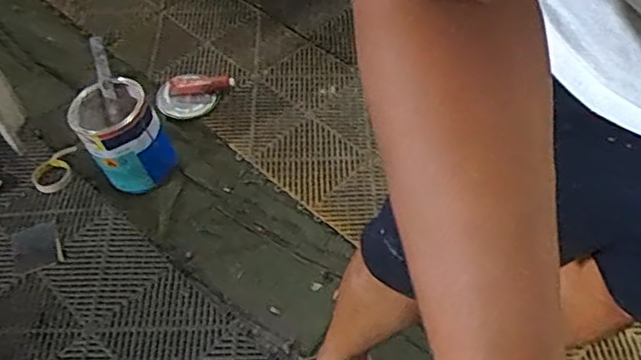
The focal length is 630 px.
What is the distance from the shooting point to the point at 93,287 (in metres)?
1.27

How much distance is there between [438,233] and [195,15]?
1.66 m

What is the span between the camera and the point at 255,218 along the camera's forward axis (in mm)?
1405

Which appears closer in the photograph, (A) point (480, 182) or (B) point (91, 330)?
(A) point (480, 182)

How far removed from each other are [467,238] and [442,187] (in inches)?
0.98

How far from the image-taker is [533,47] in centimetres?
29.9

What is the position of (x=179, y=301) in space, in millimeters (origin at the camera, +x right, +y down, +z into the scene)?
(-282, 244, 1255)

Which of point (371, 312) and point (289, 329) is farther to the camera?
point (289, 329)

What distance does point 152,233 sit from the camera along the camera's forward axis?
53.48 inches

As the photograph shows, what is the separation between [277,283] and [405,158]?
102.4 cm

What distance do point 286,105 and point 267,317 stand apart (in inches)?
23.42

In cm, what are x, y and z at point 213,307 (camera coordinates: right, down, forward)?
(-21.2, 25.3, 124.4)

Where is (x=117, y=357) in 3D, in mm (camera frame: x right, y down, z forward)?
(-382, 335, 1181)

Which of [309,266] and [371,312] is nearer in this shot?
[371,312]

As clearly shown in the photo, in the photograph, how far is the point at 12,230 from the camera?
4.420 ft

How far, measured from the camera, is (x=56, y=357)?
3.846 feet

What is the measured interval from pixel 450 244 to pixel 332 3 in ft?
5.49

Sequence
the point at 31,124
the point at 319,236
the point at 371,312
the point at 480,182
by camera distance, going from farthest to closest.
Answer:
1. the point at 31,124
2. the point at 319,236
3. the point at 371,312
4. the point at 480,182

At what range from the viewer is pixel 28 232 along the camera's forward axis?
1.35 m

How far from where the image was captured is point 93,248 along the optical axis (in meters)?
1.32

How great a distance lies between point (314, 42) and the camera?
1751mm

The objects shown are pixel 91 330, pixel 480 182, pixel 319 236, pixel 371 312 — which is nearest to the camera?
pixel 480 182

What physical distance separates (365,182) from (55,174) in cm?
70.9
